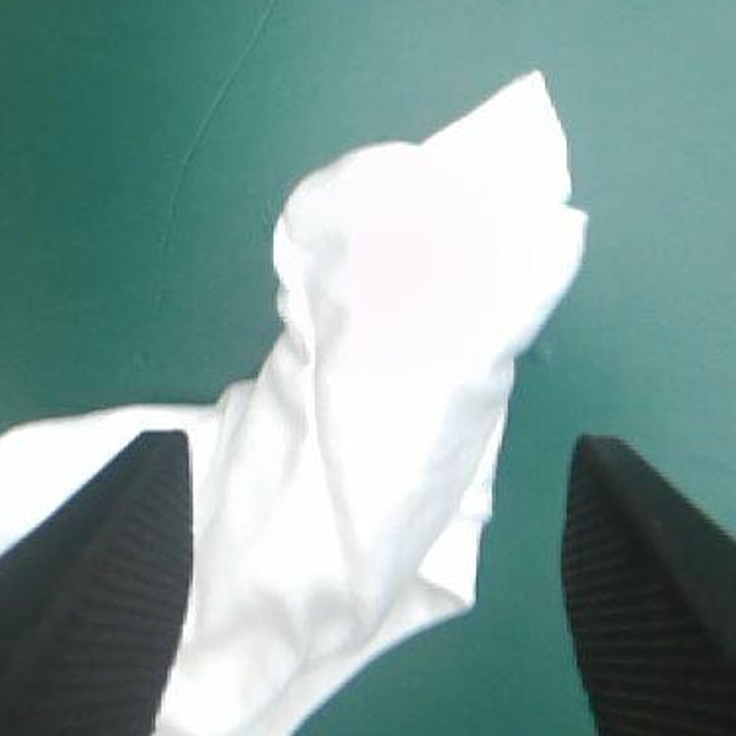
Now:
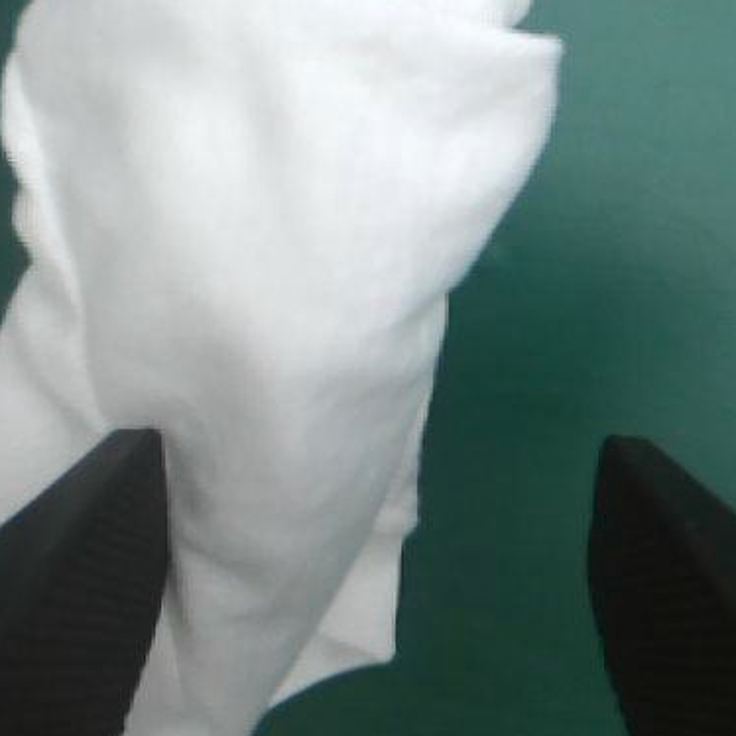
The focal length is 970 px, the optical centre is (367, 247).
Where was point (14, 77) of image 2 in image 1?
[284, 231]
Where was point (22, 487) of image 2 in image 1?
[263, 459]
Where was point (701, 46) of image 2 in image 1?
[670, 228]
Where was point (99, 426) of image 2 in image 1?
[316, 418]
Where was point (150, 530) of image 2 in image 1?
on the gripper
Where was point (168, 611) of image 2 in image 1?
[346, 536]
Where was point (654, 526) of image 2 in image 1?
on the gripper
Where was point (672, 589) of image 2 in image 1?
on the gripper
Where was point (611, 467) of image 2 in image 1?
on the gripper
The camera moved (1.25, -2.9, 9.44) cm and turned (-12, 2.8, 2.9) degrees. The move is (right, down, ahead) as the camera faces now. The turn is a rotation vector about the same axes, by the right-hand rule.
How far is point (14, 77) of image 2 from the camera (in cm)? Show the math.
In image 1: (284, 231)
Lens distortion: small
Without the rotation = (284, 231) rotated by (12, -2.8, -2.9) degrees = (227, 29)
Parallax in x = 227 − 14 = 213 px
Pixels from centre = 227 − 367 = -140 px
Depth = (focal length × move right − pixels from centre × move ahead) / parallax = (970 × 1.25 − (-140) × 9.44) / 213 = (1212.5 − (-1321.6)) / 213 = 2534.1 / 213 = 11.9 cm
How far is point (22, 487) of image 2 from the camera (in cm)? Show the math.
In image 1: (263, 459)
Lens distortion: small
Without the rotation = (263, 459) rotated by (12, -2.8, -2.9) degrees = (223, 259)
Parallax in y = 259 − 487 = -228 px
Pixels from centre = 259 − 247 = 12 px
Depth = (focal length × move down − pixels from centre × move ahead) / parallax = (970 × (-2.9) − 12 × 9.44) / (-228) = (-2813 − 113.28) / (-228) = -2926.28 / (-228) = 12.8 cm
